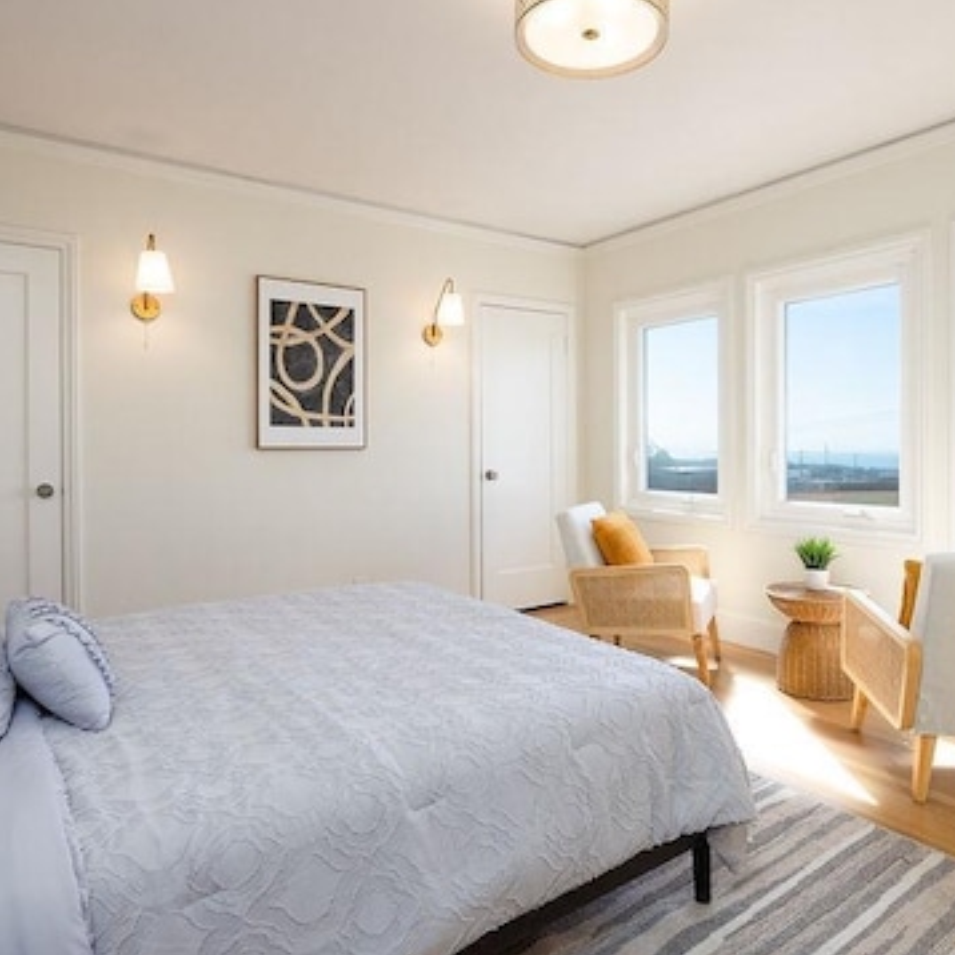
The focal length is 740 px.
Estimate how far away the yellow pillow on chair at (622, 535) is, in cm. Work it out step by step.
Endpoints: (595, 547), (651, 547)
Real span ≈ 29.6 cm
Apparent span = 651 - 595 = 56 px
Depth = focal length × real span / apparent span = 740 × 29.6 / 56 = 391.1 cm
